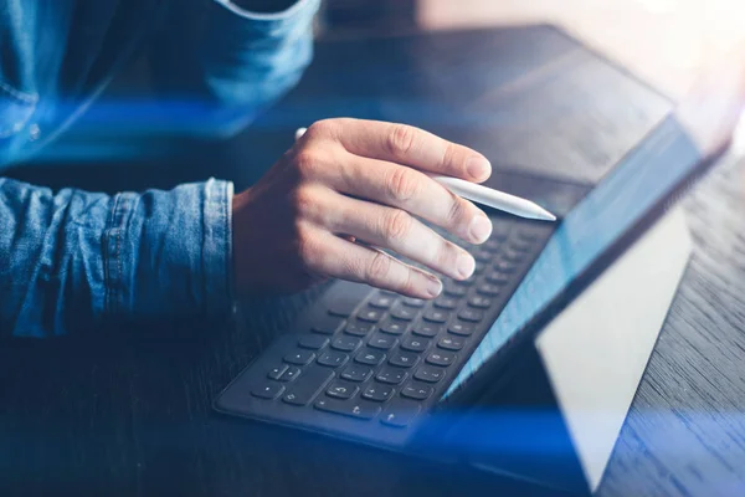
### How wide is the white stylus pen from the gripper's point of view (centimetres)?
0.9

### How long is the white stylus pen at its longest point (centimetres)?
15.0

### In this picture, how far from the camera is the tablet keyboard (centimetres)?
57.4

